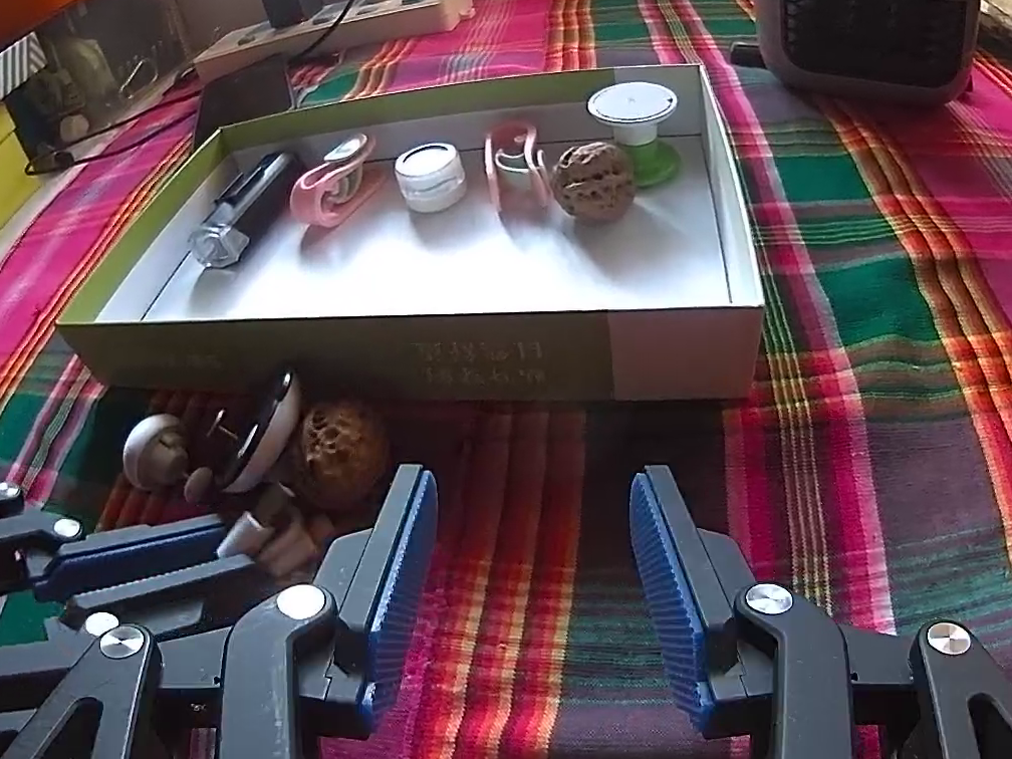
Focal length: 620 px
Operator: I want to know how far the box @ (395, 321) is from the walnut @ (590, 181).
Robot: Close to 3.6 inches.
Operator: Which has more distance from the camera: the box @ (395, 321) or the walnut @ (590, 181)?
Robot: I think the walnut.
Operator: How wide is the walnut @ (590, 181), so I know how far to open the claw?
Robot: Approximately 1.1 inches.
